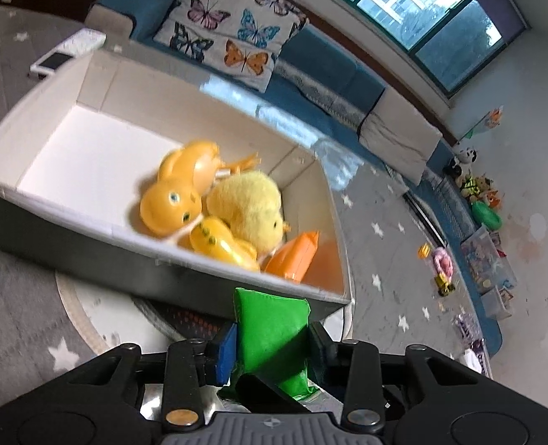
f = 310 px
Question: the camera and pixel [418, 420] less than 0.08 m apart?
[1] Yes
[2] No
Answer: 1

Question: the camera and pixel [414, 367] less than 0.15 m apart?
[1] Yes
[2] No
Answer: 1

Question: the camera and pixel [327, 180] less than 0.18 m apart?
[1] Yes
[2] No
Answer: 2

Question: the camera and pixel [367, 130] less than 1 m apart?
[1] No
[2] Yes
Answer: 1

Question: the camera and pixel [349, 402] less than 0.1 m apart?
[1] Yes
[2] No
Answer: 1

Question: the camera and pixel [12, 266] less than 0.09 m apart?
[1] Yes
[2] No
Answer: 2

